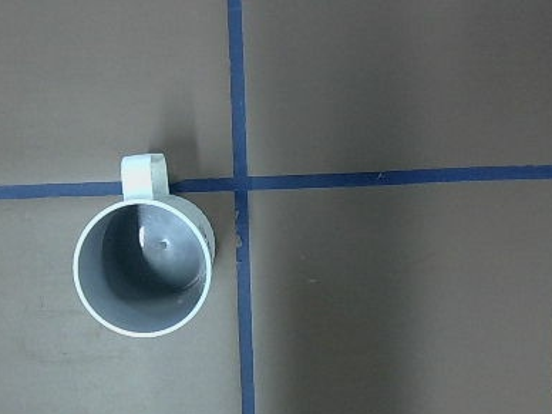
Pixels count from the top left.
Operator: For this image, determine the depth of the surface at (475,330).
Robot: 0.498 m
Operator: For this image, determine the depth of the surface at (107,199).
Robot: 0.476 m
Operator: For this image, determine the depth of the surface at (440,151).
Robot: 0.483 m
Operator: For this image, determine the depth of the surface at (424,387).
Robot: 0.501 m
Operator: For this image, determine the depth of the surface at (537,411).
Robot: 0.507 m
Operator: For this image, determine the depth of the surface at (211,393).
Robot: 0.494 m
